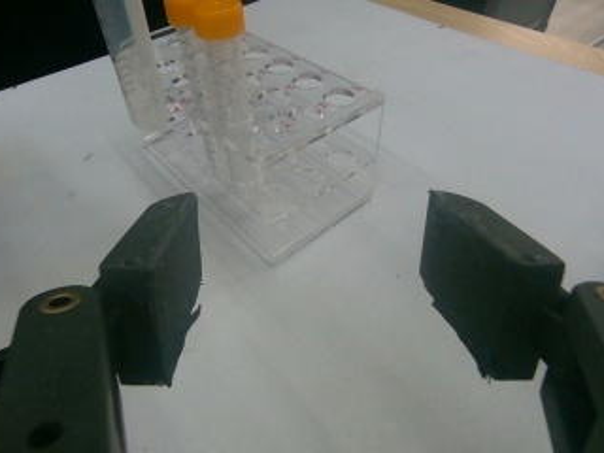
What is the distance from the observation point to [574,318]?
0.07 metres

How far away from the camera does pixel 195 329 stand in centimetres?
20.0

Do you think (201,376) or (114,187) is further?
(114,187)

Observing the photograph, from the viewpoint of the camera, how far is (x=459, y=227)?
9.0 centimetres

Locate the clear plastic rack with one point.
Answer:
(312, 133)

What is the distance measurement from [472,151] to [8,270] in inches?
11.90

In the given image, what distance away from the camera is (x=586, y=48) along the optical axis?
43.0 centimetres

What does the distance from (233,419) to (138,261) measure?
0.12m

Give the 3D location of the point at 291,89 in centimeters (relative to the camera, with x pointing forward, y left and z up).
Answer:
(21.9, 0.6, 7.3)

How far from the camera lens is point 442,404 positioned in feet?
0.57

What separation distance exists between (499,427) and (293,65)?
20.5 cm

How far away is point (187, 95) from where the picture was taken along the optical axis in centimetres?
21.4

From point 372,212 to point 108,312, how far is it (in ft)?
0.65

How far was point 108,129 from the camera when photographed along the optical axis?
318 millimetres

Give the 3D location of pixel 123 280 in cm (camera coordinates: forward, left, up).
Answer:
(7.1, 3.2, -1.0)

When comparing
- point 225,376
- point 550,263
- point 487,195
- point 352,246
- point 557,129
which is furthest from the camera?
point 557,129

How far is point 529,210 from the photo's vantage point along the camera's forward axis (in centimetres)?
25.1

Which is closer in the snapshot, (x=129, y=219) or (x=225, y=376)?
(x=225, y=376)
